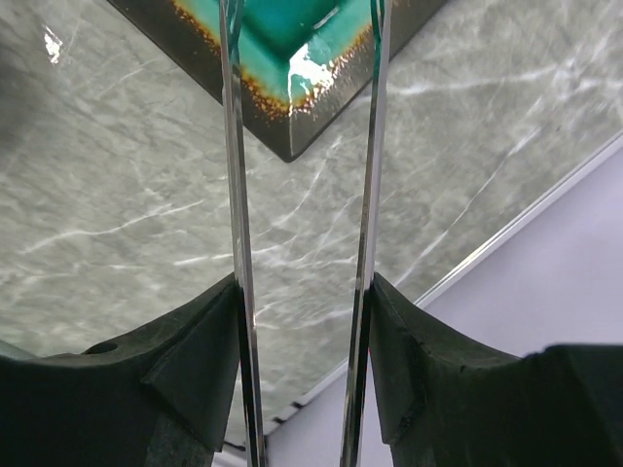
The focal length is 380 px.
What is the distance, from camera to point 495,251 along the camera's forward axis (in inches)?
14.37

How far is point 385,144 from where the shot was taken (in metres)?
0.29

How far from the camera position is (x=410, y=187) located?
306 mm

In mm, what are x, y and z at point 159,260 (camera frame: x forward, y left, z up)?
(292, 122, -22)

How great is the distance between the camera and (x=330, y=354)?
37.3cm

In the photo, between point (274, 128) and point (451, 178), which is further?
point (451, 178)

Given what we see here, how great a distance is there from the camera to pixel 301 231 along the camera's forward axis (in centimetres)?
30.4

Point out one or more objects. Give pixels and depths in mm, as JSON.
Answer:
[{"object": "tray", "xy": [293, 50], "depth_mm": 234}]

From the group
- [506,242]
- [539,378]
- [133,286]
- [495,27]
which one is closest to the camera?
[539,378]

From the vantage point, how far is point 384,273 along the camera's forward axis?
1.118ft

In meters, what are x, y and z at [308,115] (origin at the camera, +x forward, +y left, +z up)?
(0.245, 0.007, 0.074)

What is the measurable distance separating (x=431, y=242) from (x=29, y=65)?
31.0cm

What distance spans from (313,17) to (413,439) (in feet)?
0.76

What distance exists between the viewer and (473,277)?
0.37m

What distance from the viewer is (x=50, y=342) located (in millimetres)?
305

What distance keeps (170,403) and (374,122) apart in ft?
0.78

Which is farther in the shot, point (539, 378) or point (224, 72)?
point (224, 72)

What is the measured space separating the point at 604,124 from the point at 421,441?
13.91 inches
